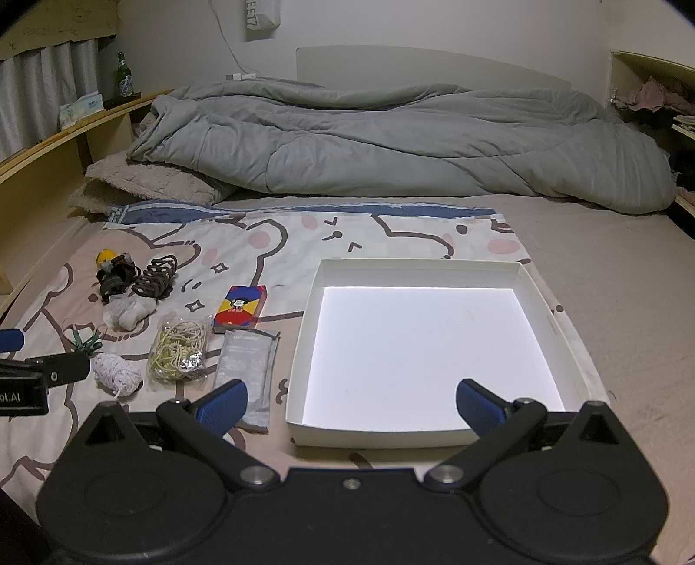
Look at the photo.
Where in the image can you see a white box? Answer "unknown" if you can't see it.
x=539, y=300
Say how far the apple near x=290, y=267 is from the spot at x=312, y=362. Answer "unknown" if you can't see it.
unknown
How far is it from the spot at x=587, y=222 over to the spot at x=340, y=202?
66.9 centimetres.
